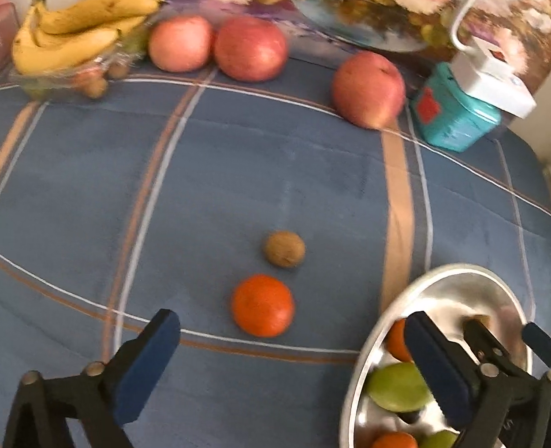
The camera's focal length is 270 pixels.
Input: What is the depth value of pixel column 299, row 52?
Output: I'd estimate 0.275 meters.
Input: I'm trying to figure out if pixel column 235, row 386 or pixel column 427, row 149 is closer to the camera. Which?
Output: Pixel column 235, row 386, I think.
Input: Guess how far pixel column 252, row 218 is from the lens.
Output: About 0.198 meters from the camera.
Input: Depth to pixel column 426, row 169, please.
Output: Roughly 0.245 meters.
